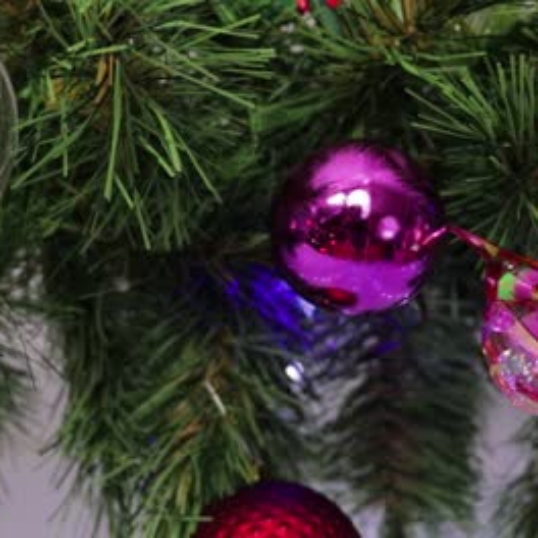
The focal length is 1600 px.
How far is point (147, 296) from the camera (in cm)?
69.2
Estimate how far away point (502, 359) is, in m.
0.569
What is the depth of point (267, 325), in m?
0.701
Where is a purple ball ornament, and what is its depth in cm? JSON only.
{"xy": [357, 229], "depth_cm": 60.4}
